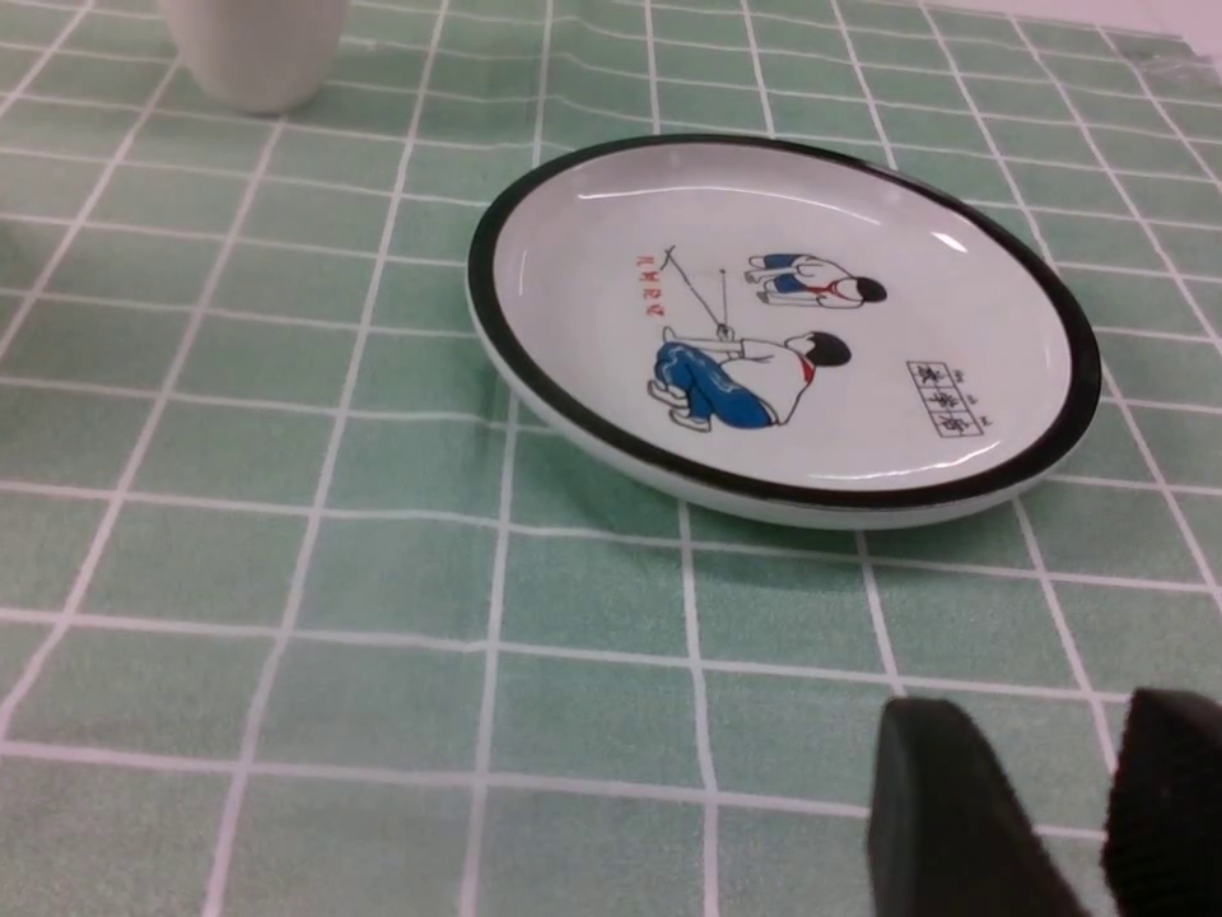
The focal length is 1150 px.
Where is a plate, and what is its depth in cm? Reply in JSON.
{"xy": [763, 320], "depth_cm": 37.2}
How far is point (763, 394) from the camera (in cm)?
34.5
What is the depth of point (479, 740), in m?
0.25
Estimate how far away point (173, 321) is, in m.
0.34
